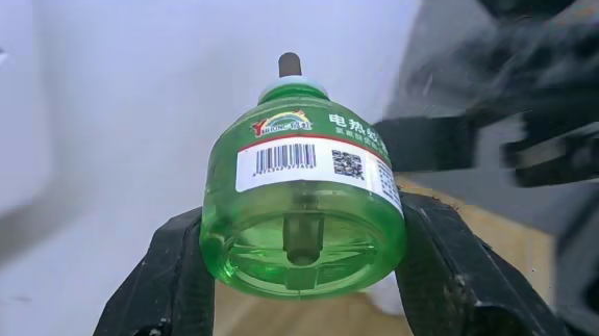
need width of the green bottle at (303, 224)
4.8 cm
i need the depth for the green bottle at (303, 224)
I'd estimate 7.8 cm.
